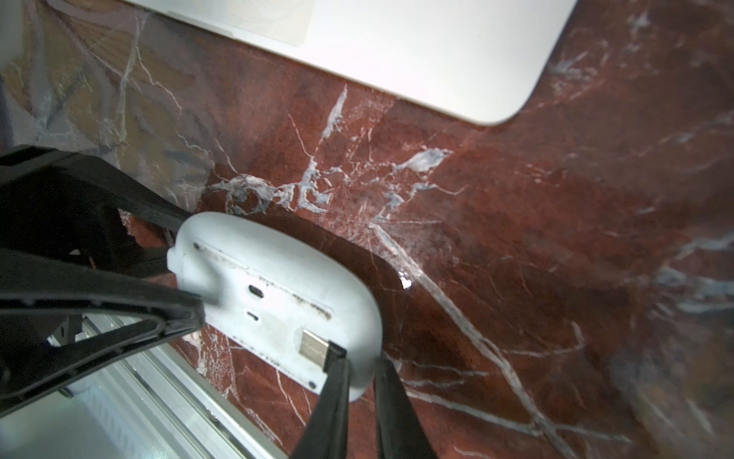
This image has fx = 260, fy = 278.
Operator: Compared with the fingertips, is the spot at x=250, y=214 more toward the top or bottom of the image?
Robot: Top
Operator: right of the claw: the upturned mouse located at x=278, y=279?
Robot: No
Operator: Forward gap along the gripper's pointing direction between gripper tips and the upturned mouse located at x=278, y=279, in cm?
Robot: 2.0 cm
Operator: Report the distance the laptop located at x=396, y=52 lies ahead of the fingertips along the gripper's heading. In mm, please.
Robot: 42 mm
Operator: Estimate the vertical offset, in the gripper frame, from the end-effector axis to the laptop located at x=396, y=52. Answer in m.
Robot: 0.098 m up
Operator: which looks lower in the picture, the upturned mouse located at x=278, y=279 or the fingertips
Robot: The fingertips
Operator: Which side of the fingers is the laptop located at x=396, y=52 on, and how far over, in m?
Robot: 0.011 m right
